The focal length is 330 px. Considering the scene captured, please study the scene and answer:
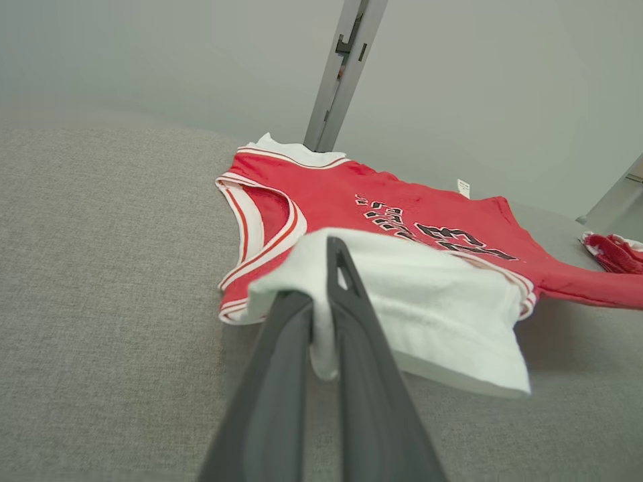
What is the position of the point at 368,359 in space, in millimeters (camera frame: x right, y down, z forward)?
(9, 24, 66)

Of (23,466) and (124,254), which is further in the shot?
(124,254)

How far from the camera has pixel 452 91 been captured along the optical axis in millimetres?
755

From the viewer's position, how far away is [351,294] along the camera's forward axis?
0.262ft

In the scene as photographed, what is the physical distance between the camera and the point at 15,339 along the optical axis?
0.175 m

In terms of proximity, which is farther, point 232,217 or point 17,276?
point 232,217

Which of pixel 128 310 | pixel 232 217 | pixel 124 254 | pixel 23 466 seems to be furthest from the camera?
pixel 232 217

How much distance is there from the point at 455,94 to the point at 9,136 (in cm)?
81.6

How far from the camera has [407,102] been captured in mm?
754

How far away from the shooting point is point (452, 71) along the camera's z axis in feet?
2.375

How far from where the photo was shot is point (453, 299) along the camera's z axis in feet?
0.414

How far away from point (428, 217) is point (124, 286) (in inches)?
13.25

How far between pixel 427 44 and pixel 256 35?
36.0 centimetres

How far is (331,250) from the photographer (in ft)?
0.308

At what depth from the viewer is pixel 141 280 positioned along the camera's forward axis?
8.87 inches

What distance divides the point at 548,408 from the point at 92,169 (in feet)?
1.471

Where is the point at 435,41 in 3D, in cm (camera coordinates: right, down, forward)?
(24.5, -42.6, 67.7)

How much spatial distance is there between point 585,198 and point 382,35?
0.894 m

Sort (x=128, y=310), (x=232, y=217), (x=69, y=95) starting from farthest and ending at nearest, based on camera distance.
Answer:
(x=69, y=95) > (x=232, y=217) > (x=128, y=310)

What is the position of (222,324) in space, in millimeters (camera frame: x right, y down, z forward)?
(-68, 57, 223)

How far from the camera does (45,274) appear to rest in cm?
20.7

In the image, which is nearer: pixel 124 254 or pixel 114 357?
pixel 114 357

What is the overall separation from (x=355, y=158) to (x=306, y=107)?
0.186m
